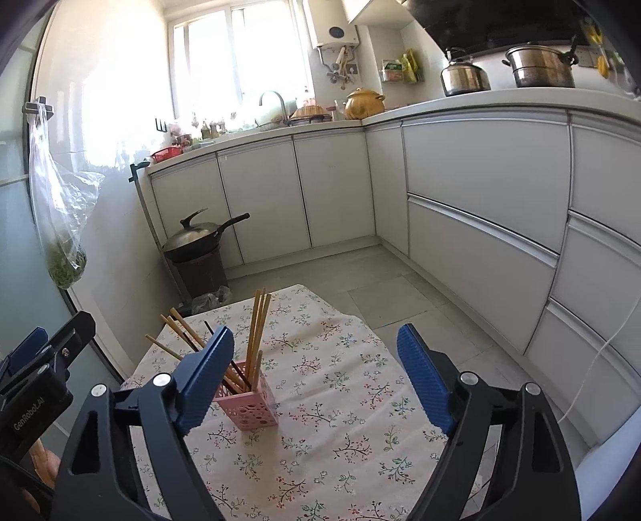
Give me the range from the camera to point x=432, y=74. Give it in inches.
43.3 in
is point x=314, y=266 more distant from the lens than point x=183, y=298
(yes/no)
yes
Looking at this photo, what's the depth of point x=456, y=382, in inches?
2.6 in
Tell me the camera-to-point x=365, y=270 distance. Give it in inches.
51.6 in
